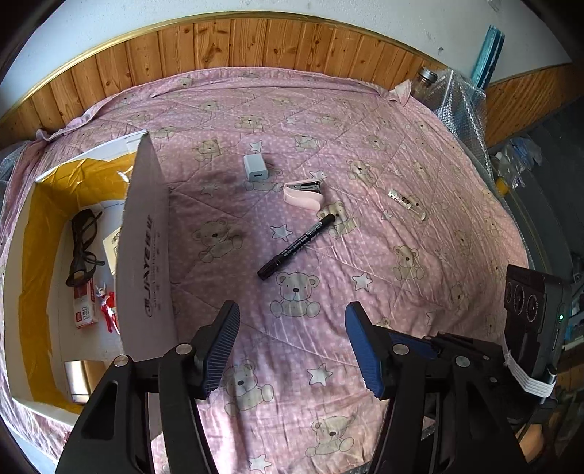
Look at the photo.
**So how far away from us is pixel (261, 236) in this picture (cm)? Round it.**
Its depth is about 29 cm.

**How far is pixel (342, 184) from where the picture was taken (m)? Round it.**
I'd say 0.36 m.

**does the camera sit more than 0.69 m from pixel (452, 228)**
no

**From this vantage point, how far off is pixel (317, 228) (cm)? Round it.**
Looks like 30 cm.

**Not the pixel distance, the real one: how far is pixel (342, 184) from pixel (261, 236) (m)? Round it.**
Estimated: 0.17 m.

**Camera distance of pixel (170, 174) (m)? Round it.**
It's about 0.32 m away.

